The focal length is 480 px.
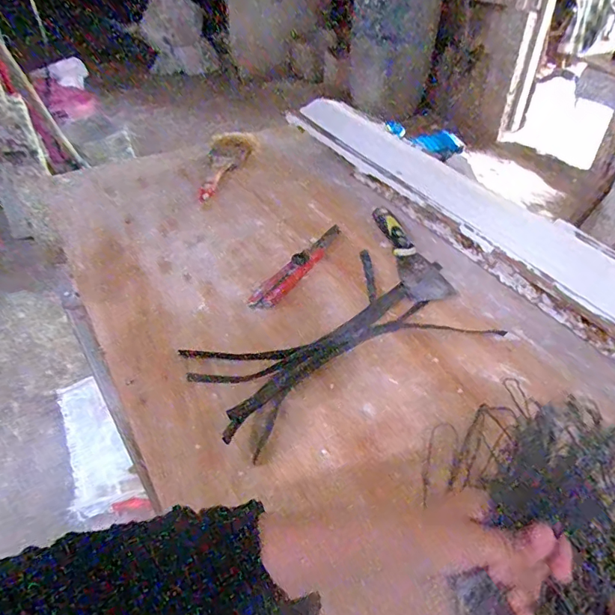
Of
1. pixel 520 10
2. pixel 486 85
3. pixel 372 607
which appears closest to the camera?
pixel 372 607

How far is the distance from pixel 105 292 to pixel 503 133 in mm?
2533

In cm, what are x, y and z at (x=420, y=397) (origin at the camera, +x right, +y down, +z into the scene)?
(11.2, 8.9, 47.1)

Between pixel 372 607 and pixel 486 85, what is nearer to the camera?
pixel 372 607

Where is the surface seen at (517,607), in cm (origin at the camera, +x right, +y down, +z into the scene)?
(12.2, 17.5, 27.7)

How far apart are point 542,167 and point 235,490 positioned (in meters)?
2.736

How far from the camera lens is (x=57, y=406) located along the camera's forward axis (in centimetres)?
137.2

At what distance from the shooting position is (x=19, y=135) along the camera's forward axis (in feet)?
5.172

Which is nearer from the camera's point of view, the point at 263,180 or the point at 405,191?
the point at 405,191

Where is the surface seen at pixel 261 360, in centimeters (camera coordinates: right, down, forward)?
(-4.7, 5.4, 49.0)

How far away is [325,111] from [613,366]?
61.5 centimetres

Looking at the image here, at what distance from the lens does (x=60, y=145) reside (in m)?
1.861

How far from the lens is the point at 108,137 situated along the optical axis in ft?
7.604

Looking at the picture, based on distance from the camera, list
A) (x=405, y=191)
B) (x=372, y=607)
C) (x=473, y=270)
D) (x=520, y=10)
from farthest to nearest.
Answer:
(x=520, y=10) > (x=405, y=191) > (x=473, y=270) > (x=372, y=607)

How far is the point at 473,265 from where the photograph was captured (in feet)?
2.000

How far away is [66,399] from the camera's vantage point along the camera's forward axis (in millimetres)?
1391

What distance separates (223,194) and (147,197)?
5.48 inches

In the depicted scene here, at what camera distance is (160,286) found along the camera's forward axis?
581 millimetres

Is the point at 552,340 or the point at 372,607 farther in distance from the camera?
the point at 552,340

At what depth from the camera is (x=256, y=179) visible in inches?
30.53

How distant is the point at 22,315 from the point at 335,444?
1.631m

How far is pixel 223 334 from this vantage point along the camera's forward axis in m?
0.518

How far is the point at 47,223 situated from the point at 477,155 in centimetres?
214.8
